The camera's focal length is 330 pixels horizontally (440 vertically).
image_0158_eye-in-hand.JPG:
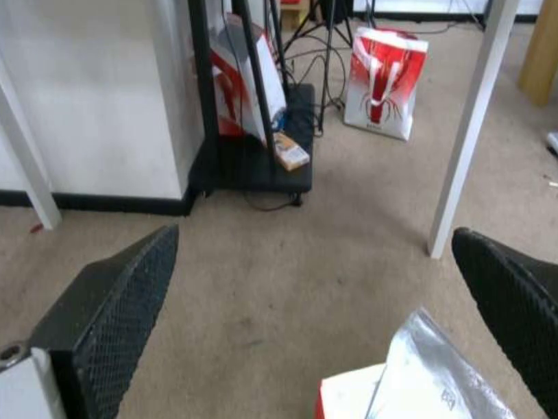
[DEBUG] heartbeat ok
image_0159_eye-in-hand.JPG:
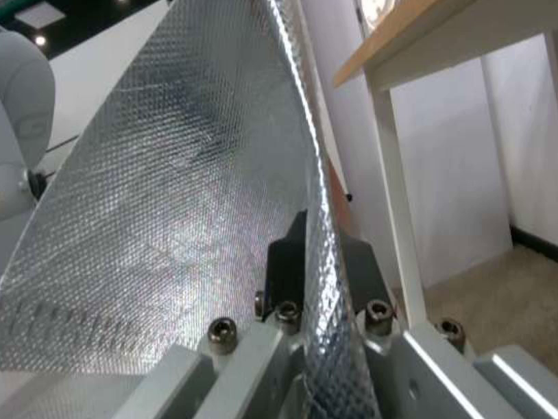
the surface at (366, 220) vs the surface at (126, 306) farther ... the surface at (366, 220)
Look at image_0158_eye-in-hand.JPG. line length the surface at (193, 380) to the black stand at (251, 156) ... 64 cm
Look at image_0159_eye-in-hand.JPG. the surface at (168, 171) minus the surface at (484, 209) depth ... -112 cm
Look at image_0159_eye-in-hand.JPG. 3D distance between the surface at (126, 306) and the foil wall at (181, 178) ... 6 cm
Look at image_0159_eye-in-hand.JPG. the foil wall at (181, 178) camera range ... 18 cm
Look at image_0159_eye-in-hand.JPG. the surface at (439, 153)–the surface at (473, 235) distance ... 29 cm
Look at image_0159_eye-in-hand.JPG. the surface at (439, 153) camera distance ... 127 cm
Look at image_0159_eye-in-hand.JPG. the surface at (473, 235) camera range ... 131 cm
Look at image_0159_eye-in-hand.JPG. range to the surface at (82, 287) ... 17 cm
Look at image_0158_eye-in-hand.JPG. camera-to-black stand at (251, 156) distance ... 120 cm
